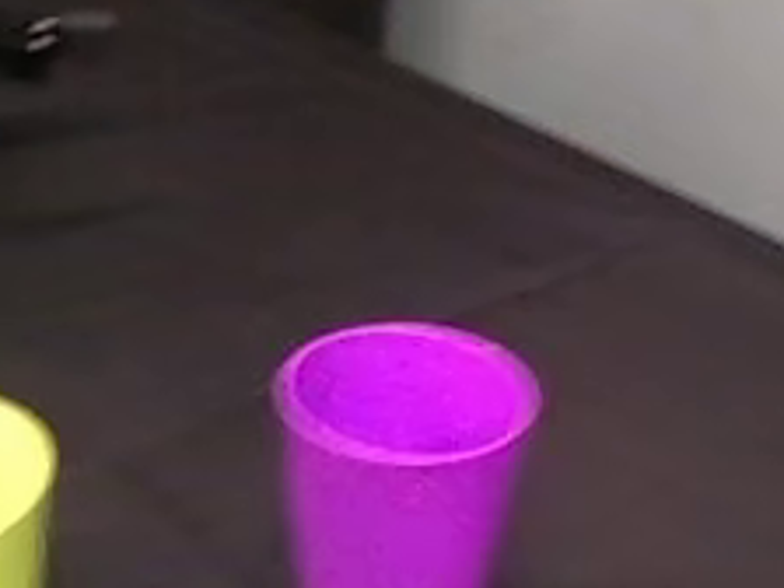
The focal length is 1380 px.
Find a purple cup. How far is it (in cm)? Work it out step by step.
Position in the image: (407, 418)
Edge pixels: (285, 466), (503, 531)
Span in the image = √((503 - 285)² + (531 - 466)²) = 227 px
Real span ≈ 5.7 cm
Depth = focal length · real span / span in the image = 1380 · 5.7 / 227 = 34.7 cm
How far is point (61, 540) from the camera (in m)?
0.41
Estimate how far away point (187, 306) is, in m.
0.53
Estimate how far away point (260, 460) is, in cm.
45.1
